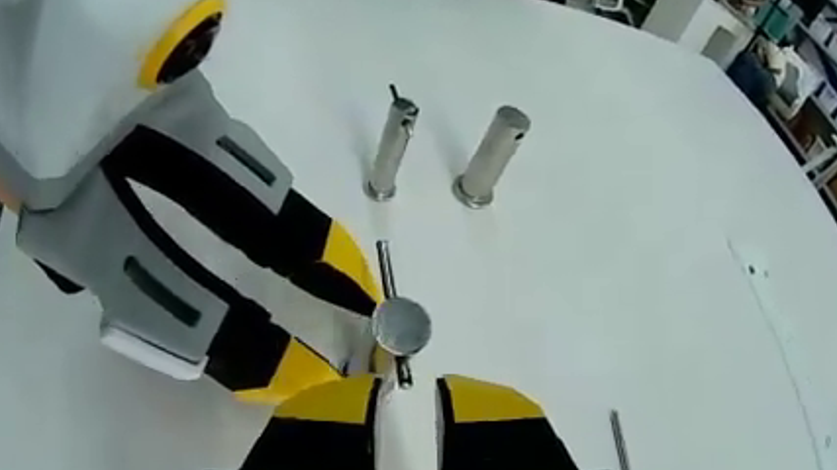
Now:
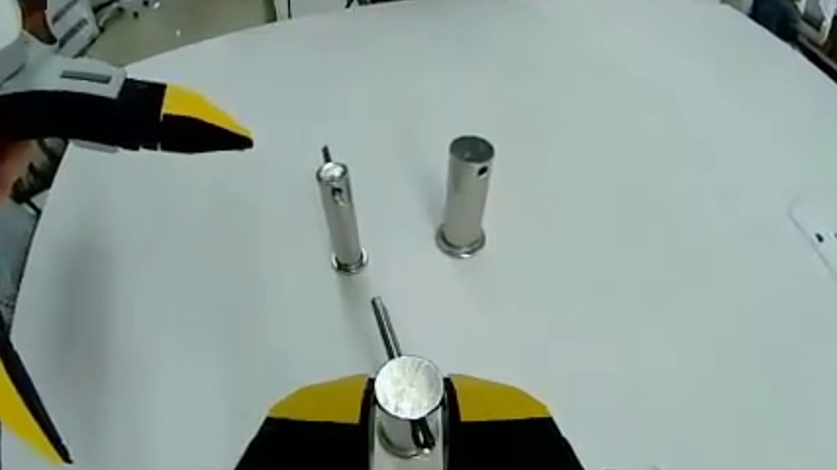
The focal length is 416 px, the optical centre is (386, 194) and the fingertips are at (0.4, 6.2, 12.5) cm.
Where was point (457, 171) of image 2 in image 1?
[496, 132]
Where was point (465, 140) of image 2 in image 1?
[508, 109]
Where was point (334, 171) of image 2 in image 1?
[410, 106]
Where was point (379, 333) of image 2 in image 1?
[379, 273]
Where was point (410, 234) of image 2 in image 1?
[431, 177]
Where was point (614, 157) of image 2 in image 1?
[598, 160]
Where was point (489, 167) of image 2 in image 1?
[523, 135]
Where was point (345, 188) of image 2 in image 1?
[412, 123]
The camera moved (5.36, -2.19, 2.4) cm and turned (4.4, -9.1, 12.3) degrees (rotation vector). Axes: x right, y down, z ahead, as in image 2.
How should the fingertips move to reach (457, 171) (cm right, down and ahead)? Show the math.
In image 1: (496, 132)
Lens distortion: small
With the camera's turn undone = (496, 132) rotated by (-4.4, 9.1, -12.3) degrees = (555, 132)
Disparity in x = 555 − 457 = 98 px
Pixels from centre = 555 − 386 = 169 px
Depth = (focal length × move right − pixels from centre × move ahead) ÷ disparity = (416 × 5.36 − 169 × 2.4) ÷ 98 = (2229.76 − 405.6) ÷ 98 = 1824.16 ÷ 98 = 18.6 cm
Right of the camera = (x − centre x) × depth ÷ focal length = (457 − 386) × 18.6 ÷ 416 = 3.2 cm
Down from the camera = (y − centre y) × depth ÷ focal length = (171 − 194) × 18.6 ÷ 416 = -1.0 cm
From the fingertips = (right, down, depth) − fingertips = (3.2, -1.0, 18.6) − (0.4, 6.2, 12.5) = (2.8, -7.2, 6.1) cm
Between the fingers? no
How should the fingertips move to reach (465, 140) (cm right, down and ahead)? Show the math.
In image 1: (508, 109)
Lens distortion: small
With the camera's turn undone = (508, 109) rotated by (-4.4, 9.1, -12.3) degrees = (562, 106)
Disparity in x = 562 − 465 = 97 px
Pixels from centre = 562 − 386 = 176 px
Depth = (focal length × move right − pixels from centre × move ahead) ÷ disparity = (416 × 5.36 − 176 × 2.4) ÷ 97 = (2229.76 − 422.4) ÷ 97 = 1807.36 ÷ 97 = 18.6 cm
Right of the camera = (x − centre x) × depth ÷ focal length = (465 − 386) × 18.6 ÷ 416 = 3.5 cm
Down from the camera = (y − centre y) × depth ÷ focal length = (140 − 194) × 18.6 ÷ 416 = -2.4 cm
From the fingertips = (right, down, depth) − fingertips = (3.5, -2.4, 18.6) − (0.4, 6.2, 12.5) = (3.1, -8.6, 6.1) cm
Between the fingers? no
